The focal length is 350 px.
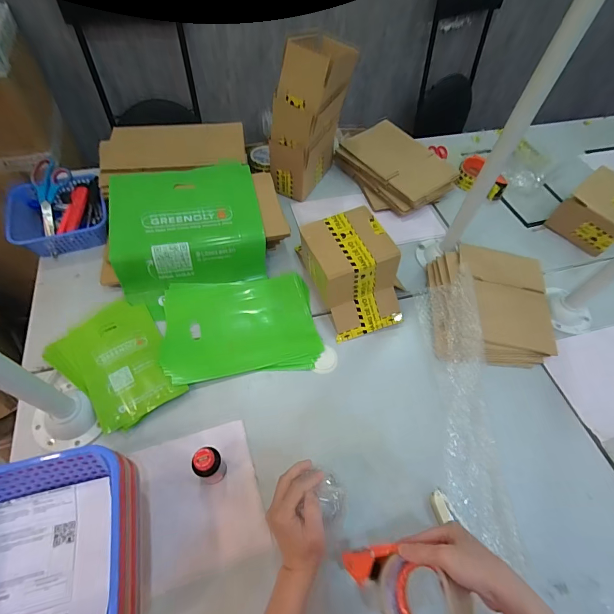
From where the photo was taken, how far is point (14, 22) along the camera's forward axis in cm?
99.0

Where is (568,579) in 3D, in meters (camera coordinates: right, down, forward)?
(0.400, 0.418, 0.533)

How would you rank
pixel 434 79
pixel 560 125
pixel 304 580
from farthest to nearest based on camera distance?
pixel 434 79 → pixel 560 125 → pixel 304 580

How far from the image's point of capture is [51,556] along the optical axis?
1.436 feet

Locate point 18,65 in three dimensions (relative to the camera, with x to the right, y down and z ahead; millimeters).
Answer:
(-768, -642, 926)

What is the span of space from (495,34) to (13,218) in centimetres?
178.3

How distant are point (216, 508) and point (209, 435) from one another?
0.111 meters

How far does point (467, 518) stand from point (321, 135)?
0.842 m

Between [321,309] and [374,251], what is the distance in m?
0.170

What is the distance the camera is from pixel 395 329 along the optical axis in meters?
0.741

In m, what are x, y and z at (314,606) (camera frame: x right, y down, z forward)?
(0.010, 0.418, 0.486)

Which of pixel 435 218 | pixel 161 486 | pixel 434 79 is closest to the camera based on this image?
pixel 161 486

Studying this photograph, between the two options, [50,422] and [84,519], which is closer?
[84,519]

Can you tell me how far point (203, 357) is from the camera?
0.690m

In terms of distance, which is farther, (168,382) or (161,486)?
(168,382)

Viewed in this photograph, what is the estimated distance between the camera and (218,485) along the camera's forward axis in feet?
1.846

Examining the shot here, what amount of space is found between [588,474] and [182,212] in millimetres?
928

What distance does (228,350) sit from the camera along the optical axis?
713 mm

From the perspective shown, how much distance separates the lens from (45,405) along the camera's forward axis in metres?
0.541

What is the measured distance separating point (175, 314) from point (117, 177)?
343 mm

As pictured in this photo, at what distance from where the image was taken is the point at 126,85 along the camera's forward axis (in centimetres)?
120.6

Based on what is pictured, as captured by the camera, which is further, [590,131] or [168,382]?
[590,131]

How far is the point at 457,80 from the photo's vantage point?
1463mm
